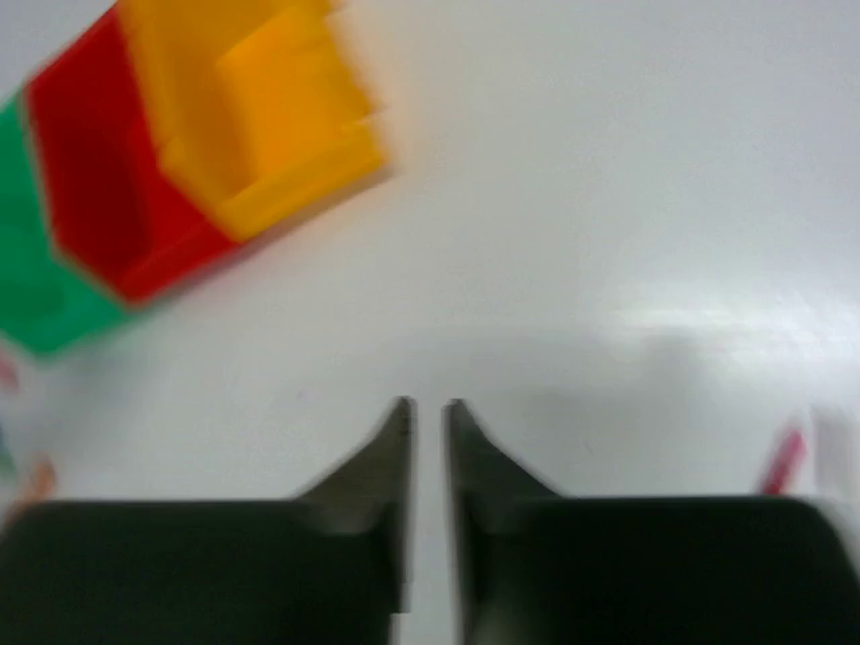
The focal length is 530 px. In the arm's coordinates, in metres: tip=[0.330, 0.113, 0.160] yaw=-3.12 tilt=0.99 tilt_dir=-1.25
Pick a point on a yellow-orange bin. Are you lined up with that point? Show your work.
Yellow-orange bin: pixel (258, 110)
Where the gripper would land if lowered straight down: (554, 388)
Error right in the image ≈ -0.214 m
Error up in the image ≈ 0.207 m
Image right, in the arm's axes = (cos(yaw), sin(yaw)) = (cos(-3.12), sin(-3.12)) = (-1.000, -0.022)
Image up, in the arm's axes = (-sin(yaw), cos(yaw)) = (0.022, -1.000)
Move = error right × image right + error up × image up = -0.214 × (-1.000, -0.022) + 0.207 × (0.022, -1.000) = (0.219, -0.202) m
Target = tip + move = (0.330, 0.113) + (0.219, -0.202) = (0.549, -0.089) m
Length of the move = √(0.219² + (-0.202)²) = 0.298 m
Lined up (within 0.02 m)? 0.298 ≥ 0.02, so no
